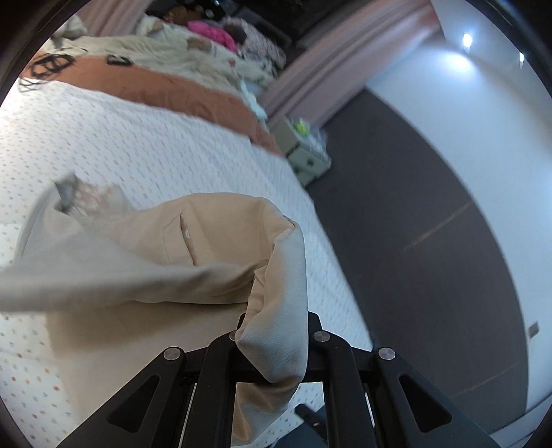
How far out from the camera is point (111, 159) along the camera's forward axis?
1.117ft

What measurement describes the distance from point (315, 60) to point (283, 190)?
3.916ft

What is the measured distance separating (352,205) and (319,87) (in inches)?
39.68

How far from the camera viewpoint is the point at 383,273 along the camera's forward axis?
1316mm

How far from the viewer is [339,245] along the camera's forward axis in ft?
5.08

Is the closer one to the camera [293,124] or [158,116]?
[158,116]

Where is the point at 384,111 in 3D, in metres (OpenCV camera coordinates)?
(0.878, -1.051, 1.346)

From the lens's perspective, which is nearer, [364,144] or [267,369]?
[267,369]

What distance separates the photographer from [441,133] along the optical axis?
3.502 ft

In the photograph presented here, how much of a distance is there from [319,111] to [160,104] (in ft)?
4.95

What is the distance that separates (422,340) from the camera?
1062 millimetres

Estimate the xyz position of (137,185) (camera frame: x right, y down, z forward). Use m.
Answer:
(-0.294, -0.114, 0.369)

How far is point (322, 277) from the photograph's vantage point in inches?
25.94

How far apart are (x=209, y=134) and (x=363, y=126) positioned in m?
1.38

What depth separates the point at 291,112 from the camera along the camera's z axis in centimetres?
153.2

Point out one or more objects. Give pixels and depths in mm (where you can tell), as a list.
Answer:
- orange-brown blanket (165, 86): 498 mm
- large beige garment (145, 261)
- dark floor (414, 241): 1209 mm
- dotted white bedspread (145, 145): 429 mm
- small white cabinet (306, 151): 1498 mm

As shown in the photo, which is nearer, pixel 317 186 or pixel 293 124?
pixel 293 124

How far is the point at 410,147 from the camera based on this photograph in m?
1.23
